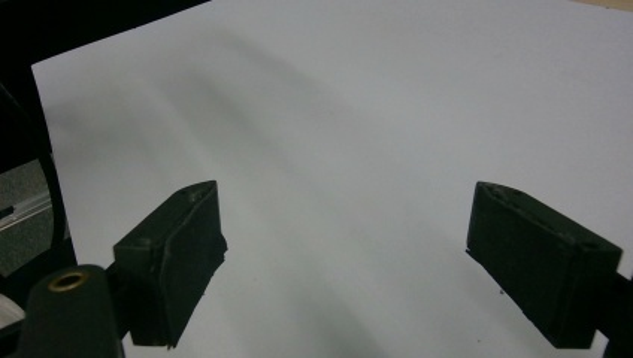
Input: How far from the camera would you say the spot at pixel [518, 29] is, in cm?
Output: 31.4
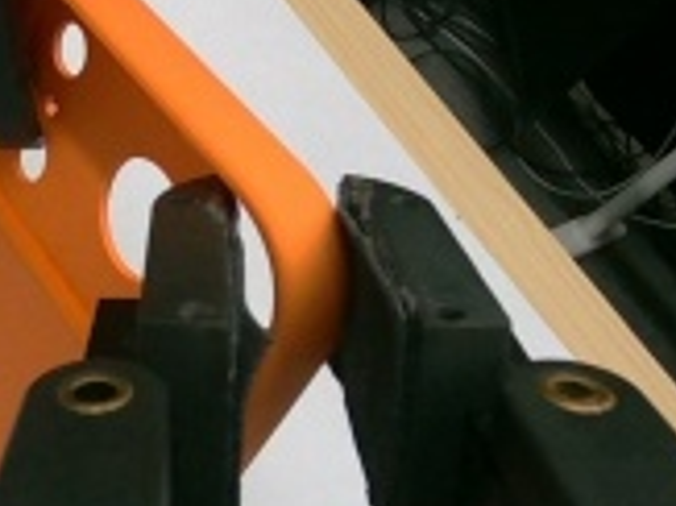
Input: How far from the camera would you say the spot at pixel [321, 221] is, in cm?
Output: 9.2
